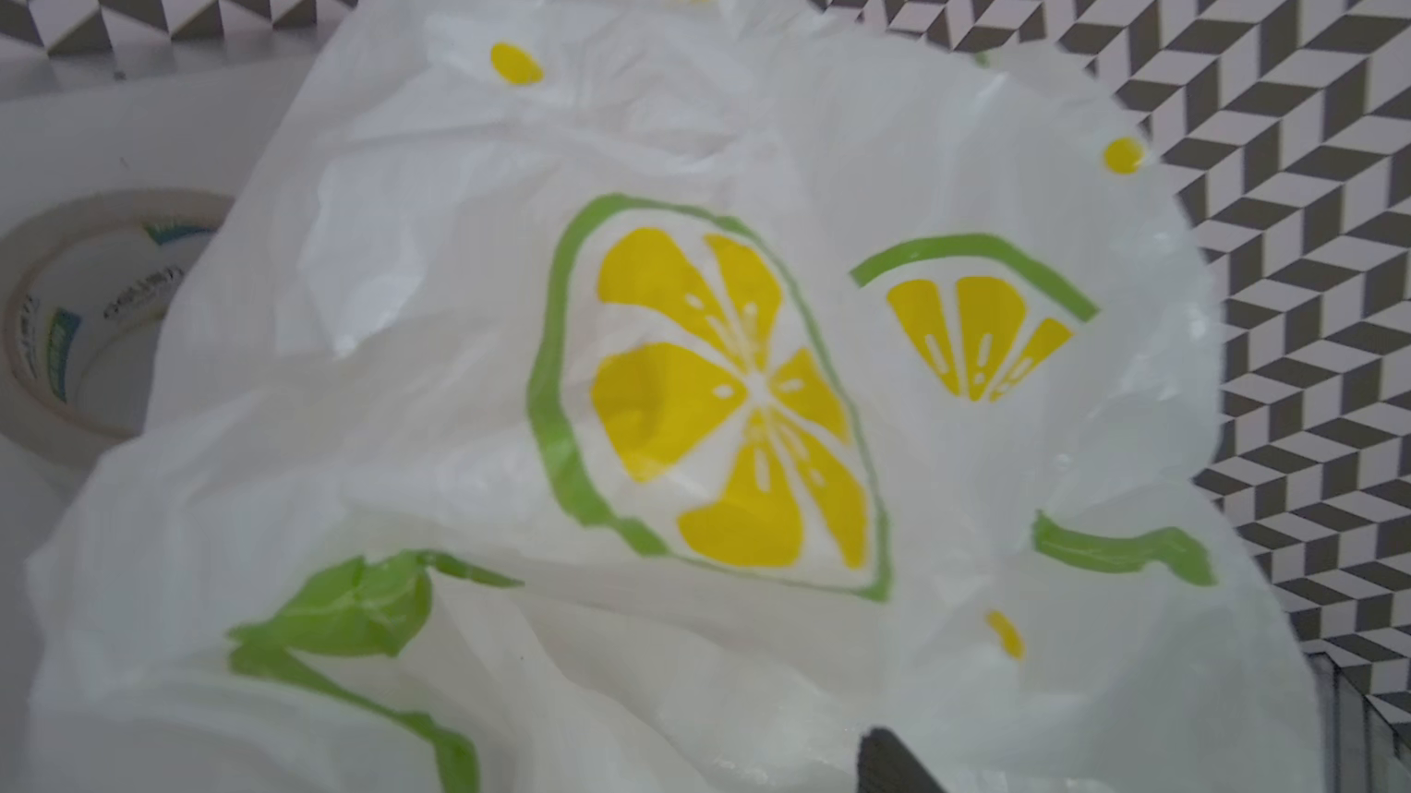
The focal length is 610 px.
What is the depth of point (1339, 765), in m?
0.420
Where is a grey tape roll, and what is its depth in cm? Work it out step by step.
Pixel: (62, 300)
Edge pixels: (14, 442), (116, 192)
Apparent size = √((116 - 14)² + (442 - 192)²) = 270 px
True size ≈ 8.0 cm
Distance = focal length × true size / apparent size = 610 × 8.0 / 270 = 18.1 cm
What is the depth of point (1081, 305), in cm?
19.2
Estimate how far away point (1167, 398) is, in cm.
19.4
